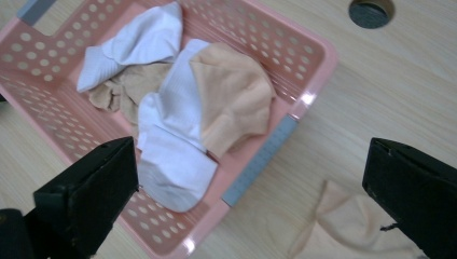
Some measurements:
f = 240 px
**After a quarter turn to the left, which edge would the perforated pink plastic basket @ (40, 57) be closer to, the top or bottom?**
bottom

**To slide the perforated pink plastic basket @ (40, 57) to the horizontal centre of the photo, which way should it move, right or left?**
right

